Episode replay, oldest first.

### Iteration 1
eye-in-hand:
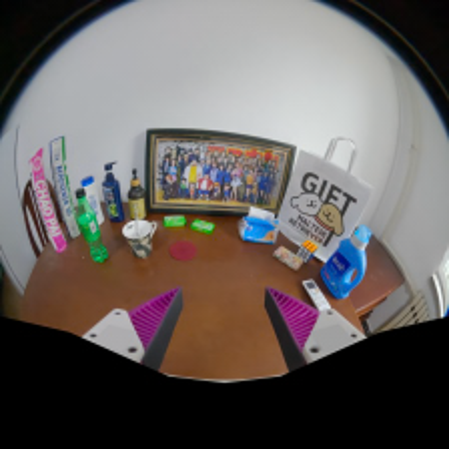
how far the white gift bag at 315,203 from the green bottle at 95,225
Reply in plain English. The distance from the white gift bag at 315,203 to the green bottle at 95,225 is 0.720 metres.

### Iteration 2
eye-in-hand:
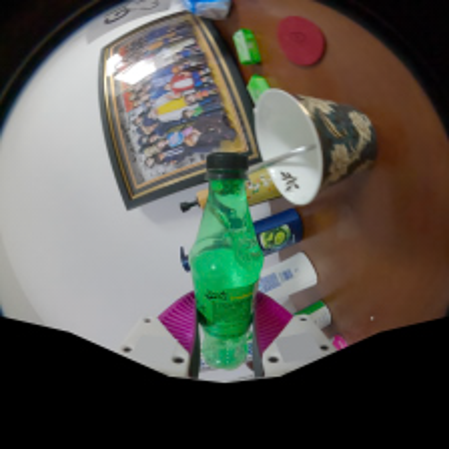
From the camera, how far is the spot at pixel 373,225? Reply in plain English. The estimated depth of the spot at pixel 373,225 from the camera is 0.138 metres.
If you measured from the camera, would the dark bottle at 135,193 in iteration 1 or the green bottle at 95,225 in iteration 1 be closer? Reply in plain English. Comparing how far the dark bottle at 135,193 in iteration 1 and the green bottle at 95,225 in iteration 1 are from the camera, the nearer is the green bottle.
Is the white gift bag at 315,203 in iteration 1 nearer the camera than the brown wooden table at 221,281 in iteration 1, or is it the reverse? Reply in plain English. Out of the white gift bag at 315,203 in iteration 1 and the brown wooden table at 221,281 in iteration 1, closest to the camera is the brown wooden table.
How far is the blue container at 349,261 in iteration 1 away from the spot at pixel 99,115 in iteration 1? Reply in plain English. The straight-line distance between the blue container at 349,261 in iteration 1 and the spot at pixel 99,115 in iteration 1 is 1.101 metres.
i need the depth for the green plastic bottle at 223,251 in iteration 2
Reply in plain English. Along the camera's viewing axis, the green plastic bottle at 223,251 in iteration 2 is 0.094 metres out.
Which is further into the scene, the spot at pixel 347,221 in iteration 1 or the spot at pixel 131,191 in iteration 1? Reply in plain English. Of the spot at pixel 347,221 in iteration 1 and the spot at pixel 131,191 in iteration 1, the one sitting further away is the spot at pixel 131,191 in iteration 1.
